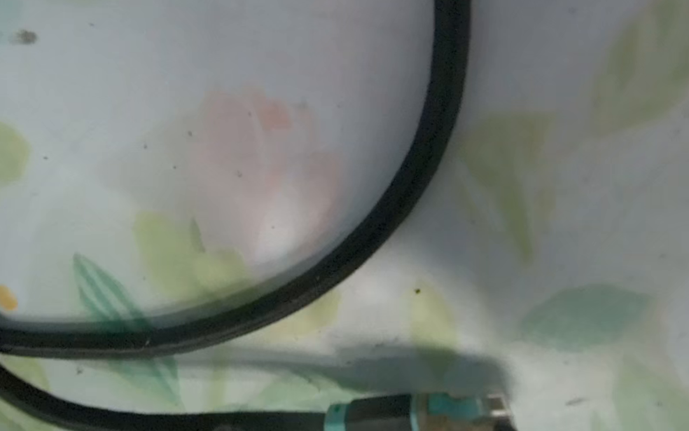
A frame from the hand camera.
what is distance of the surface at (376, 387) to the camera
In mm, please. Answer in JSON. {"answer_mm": 126}
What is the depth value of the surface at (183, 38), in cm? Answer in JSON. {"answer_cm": 10.0}
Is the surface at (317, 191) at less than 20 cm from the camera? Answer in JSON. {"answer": true}
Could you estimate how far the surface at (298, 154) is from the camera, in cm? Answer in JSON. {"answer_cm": 10.4}
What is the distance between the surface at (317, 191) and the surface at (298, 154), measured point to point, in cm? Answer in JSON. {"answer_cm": 0.9}
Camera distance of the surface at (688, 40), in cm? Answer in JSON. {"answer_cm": 7.8}
